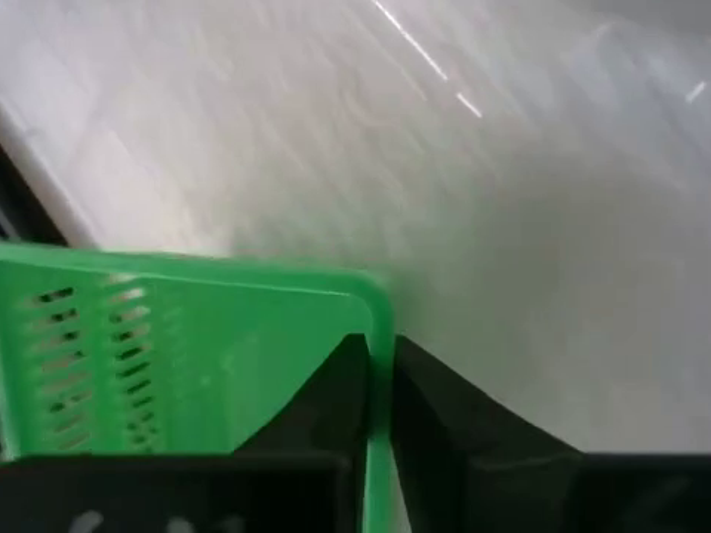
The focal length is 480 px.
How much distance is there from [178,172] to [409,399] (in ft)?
0.484

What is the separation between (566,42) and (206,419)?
0.177m

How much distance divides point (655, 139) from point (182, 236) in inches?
6.49

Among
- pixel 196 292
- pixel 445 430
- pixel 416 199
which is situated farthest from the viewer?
pixel 196 292

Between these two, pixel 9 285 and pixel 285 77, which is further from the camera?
pixel 285 77

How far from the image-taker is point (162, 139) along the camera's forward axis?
0.188m

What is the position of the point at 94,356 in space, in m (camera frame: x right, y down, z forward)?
(-0.091, 0.031, 0.162)

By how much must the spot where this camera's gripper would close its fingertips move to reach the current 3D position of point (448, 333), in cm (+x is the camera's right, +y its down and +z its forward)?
(2.5, 0.2, 4.7)

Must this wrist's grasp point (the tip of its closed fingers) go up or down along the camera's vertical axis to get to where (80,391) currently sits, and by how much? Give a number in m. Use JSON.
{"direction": "down", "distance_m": 0.023}

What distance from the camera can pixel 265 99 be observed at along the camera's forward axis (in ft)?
0.541

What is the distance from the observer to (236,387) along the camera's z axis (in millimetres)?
185

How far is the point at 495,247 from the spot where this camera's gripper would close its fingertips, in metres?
0.056

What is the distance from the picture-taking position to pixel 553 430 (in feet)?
0.490

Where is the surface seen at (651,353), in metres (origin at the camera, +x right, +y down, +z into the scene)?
(0.080, 0.024, 0.133)

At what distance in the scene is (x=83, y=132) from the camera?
0.206 metres

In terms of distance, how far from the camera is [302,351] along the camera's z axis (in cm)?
16.7

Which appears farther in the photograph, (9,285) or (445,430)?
(9,285)

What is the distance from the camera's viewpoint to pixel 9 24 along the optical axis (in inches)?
8.25

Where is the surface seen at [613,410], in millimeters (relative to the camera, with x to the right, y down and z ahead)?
(74, 42, 141)

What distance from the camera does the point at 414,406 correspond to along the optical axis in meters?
0.076

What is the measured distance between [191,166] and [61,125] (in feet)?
0.255

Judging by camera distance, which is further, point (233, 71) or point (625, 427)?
point (233, 71)

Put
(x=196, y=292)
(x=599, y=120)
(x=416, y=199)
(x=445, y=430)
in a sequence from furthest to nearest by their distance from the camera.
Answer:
1. (x=196, y=292)
2. (x=416, y=199)
3. (x=599, y=120)
4. (x=445, y=430)

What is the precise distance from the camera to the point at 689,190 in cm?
12.1

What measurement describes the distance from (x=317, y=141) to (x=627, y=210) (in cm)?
9.4

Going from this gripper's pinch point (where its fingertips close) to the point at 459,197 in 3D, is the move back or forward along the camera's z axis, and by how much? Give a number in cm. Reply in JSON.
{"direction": "forward", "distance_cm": 3.5}

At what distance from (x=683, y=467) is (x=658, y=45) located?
11.6cm
